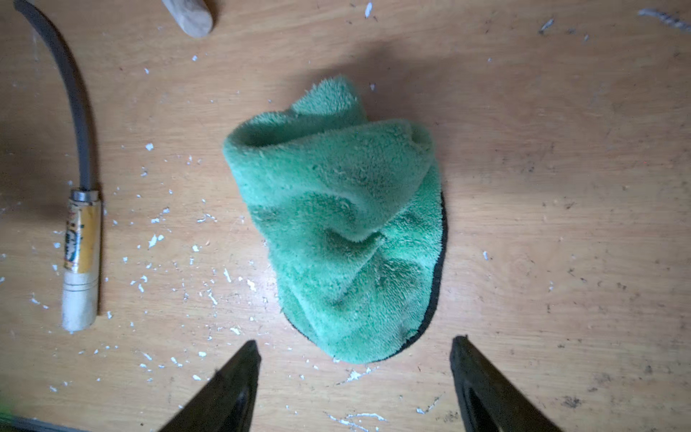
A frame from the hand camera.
estimated depth of the green rag located at [336, 224]:
0.114m
nearest pick (the surface at [609, 96], the labelled sickle located at [81, 255]):
the surface at [609, 96]
the surface at [307, 39] vs the surface at [173, 203] nearer:
the surface at [307, 39]
sensor-to-surface at [139, 129] distance:
0.213m
distance from camera to the surface at [251, 111]:
0.190m
measured depth of the surface at [635, 411]:
0.172m
the surface at [288, 98] z-depth:
0.182m
